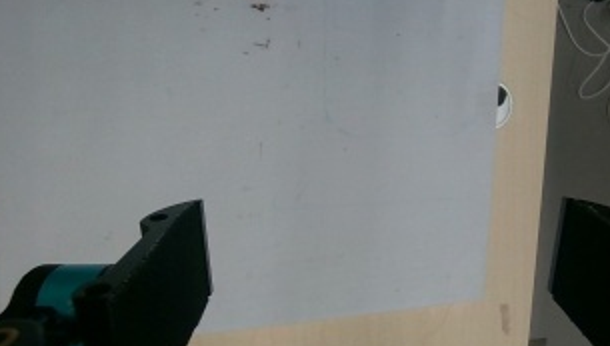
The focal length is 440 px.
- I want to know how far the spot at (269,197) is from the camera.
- 43.1 cm
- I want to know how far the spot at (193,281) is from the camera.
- 9.6 cm
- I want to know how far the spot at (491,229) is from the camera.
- 52.1 cm
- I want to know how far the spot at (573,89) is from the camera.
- 129.6 cm
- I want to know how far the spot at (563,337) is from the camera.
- 140.1 cm
